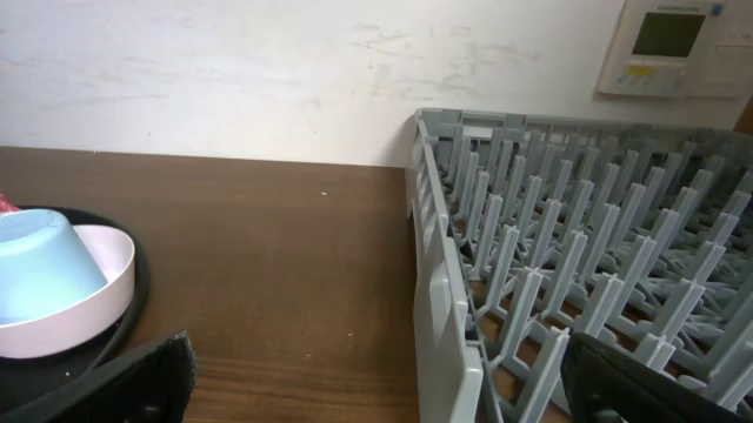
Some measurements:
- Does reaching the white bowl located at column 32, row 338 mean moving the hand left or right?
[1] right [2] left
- 2
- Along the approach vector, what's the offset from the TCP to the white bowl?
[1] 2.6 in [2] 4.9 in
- 2
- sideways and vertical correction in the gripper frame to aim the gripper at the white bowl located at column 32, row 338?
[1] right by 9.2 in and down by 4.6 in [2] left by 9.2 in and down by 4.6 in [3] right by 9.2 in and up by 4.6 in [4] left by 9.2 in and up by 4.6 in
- 2
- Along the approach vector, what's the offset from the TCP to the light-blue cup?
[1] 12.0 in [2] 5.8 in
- 2
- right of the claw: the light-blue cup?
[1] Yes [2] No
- 2
